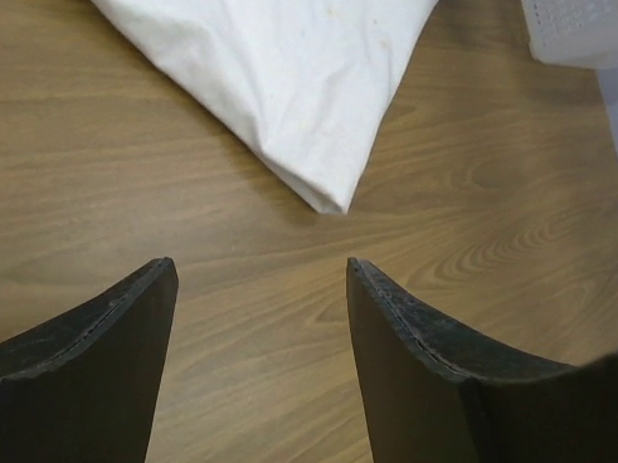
What advance is still needed to bring the fingertips level with the cloth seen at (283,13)? I need it in inches. Roughly is fine.
Answer: 9
